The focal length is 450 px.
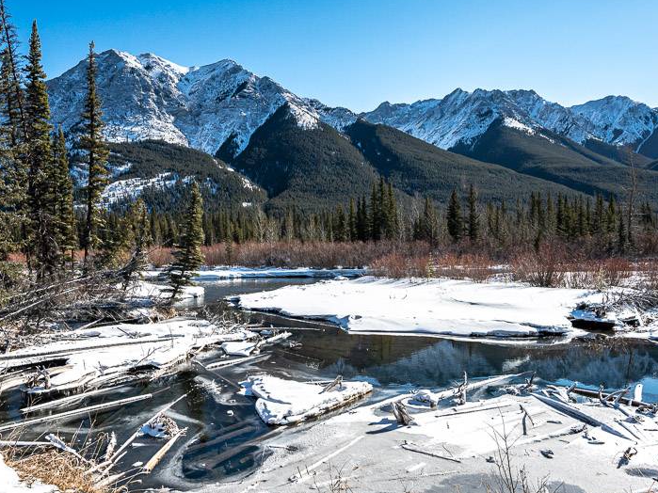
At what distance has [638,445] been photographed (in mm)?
7761

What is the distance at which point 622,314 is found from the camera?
2086 centimetres

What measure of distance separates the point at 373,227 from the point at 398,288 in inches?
1532

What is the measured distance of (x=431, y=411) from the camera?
974 cm

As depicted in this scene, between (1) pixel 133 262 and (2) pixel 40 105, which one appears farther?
(2) pixel 40 105

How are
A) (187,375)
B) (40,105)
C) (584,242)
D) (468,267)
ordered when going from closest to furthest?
(187,375), (40,105), (468,267), (584,242)

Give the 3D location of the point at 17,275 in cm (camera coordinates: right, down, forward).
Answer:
(-931, 86, 1302)

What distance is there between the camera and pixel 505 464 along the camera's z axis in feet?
24.6

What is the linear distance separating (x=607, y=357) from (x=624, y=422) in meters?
7.76

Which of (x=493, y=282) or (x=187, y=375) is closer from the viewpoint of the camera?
(x=187, y=375)

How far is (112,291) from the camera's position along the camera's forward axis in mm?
17687

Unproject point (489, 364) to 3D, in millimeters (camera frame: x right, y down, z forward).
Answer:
(5112, 3774, 14568)

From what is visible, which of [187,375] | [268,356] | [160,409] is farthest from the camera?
[268,356]

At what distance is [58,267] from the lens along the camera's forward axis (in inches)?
746

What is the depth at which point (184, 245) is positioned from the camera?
25.4m

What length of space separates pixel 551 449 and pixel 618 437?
1.38 metres

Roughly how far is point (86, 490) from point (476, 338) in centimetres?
1692

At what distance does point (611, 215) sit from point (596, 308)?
194 ft

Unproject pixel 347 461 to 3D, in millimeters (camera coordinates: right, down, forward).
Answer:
(311, 3660, 7633)

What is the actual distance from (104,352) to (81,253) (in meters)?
51.4

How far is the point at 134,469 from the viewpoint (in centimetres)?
725

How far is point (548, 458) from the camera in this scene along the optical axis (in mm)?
7581

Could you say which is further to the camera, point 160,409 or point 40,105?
point 40,105
